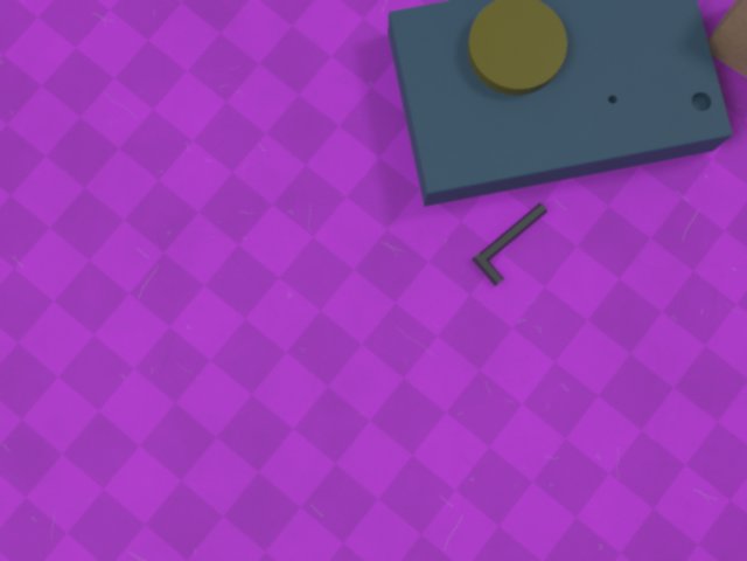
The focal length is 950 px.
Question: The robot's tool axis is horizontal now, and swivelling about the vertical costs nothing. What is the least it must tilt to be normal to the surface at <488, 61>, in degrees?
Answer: 90°

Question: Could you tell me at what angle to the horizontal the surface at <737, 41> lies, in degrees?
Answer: 90°

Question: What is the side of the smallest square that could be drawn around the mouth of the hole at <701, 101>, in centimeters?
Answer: 1 centimetre

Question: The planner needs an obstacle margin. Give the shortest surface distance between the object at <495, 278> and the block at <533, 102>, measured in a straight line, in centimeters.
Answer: 1 centimetre

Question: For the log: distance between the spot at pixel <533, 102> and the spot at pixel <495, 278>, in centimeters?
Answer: 8 centimetres

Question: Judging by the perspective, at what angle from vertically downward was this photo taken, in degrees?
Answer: 9°

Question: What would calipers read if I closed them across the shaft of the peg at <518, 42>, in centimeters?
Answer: 4 centimetres

